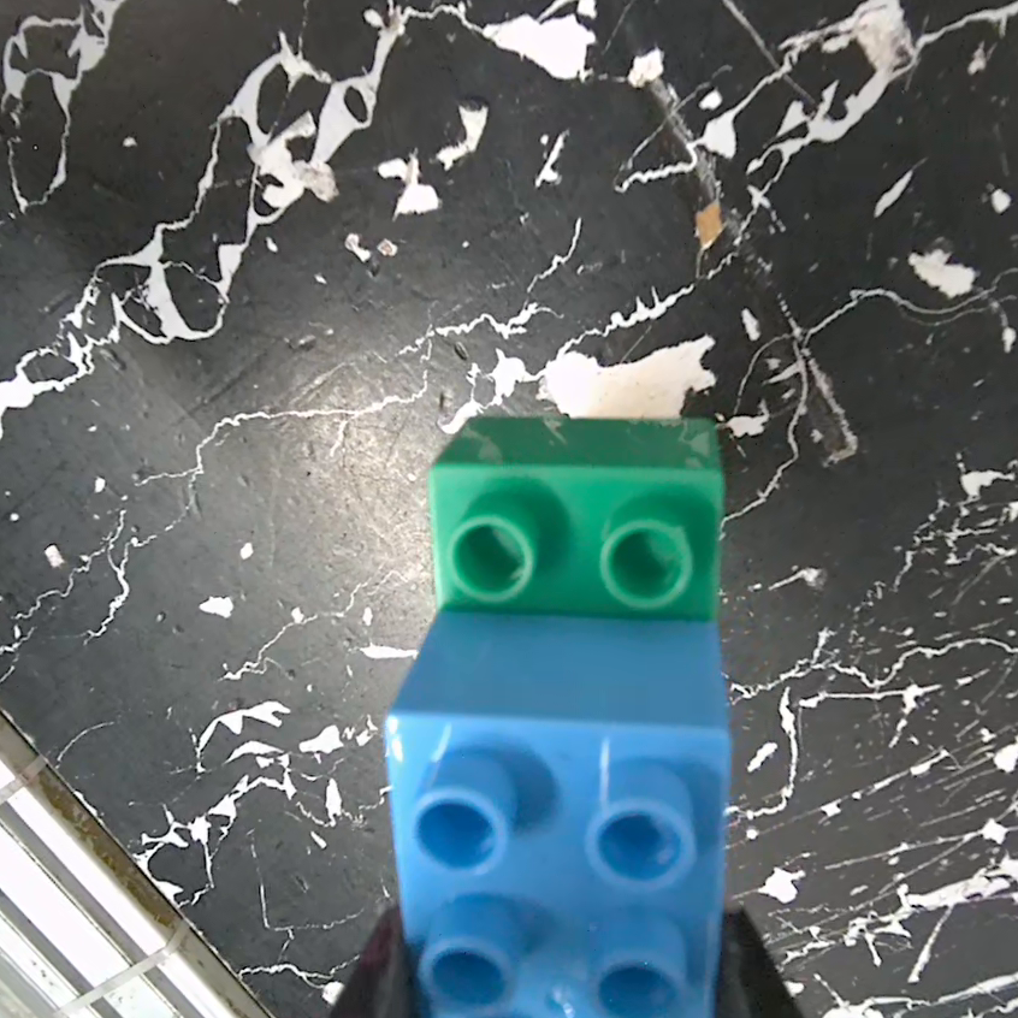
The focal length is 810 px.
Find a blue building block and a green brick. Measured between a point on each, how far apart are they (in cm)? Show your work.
Blue building block: at (556, 732), depth: about 7.3 cm
Green brick: at (573, 505), depth: about 8.7 cm
Offset in the image plane: about 1.9 cm
Depth offset = 8.7 - 7.3 = 1.4 cm
Straight-line distance = sqrt(offset in the image plane^2 + depth offset^2) = sqrt(1.9^2 + 1.4^2) = 2.4 cm
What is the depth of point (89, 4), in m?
0.181
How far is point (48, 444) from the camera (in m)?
0.219
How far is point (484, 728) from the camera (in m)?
0.073
